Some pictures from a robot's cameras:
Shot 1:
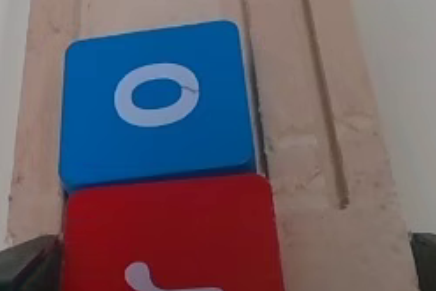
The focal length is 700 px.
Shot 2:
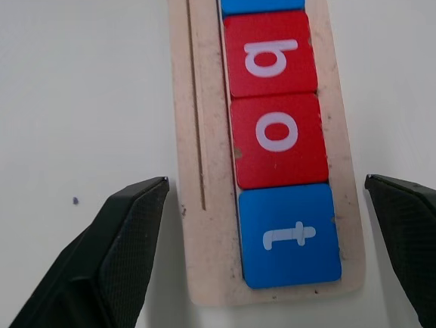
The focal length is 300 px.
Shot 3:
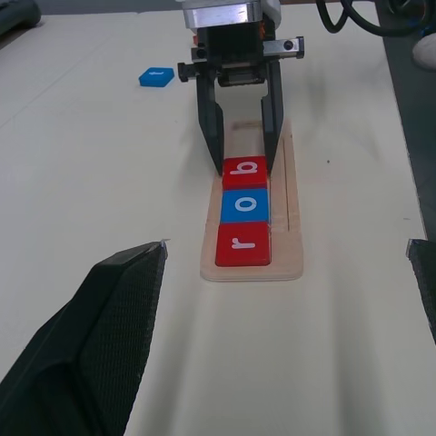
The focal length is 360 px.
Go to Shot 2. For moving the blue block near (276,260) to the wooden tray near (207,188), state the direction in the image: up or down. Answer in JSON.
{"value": "up"}
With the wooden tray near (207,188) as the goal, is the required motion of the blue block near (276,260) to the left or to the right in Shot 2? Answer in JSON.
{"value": "left"}
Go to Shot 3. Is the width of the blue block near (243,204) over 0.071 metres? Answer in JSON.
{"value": false}
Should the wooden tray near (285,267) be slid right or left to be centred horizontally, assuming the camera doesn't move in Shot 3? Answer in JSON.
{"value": "left"}
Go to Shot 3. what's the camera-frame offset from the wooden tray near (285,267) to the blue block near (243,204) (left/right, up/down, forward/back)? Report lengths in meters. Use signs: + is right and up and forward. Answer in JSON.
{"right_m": -0.026, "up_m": 0.037, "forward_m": 0.030}
